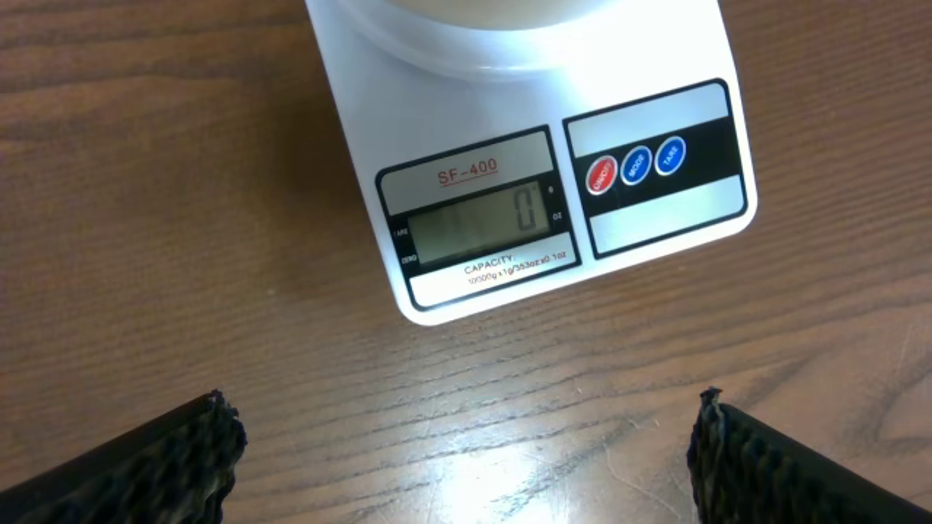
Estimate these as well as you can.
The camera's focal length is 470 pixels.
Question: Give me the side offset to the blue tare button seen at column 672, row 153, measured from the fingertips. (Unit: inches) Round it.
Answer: Best guess: 3 in to the right.

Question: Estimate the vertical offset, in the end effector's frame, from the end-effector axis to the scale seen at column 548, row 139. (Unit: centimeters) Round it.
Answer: It's 4 cm up.

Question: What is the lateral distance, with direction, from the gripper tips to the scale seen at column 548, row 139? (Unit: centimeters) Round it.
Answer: 3 cm to the right.

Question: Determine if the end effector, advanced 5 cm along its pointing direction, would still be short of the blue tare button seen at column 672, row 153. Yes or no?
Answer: yes

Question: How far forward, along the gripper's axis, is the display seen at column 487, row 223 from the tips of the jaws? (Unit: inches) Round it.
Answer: Approximately 4 in.

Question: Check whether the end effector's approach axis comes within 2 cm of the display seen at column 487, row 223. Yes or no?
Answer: yes

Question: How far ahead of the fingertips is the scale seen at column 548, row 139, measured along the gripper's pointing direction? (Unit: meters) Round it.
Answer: I'd say 0.11 m.

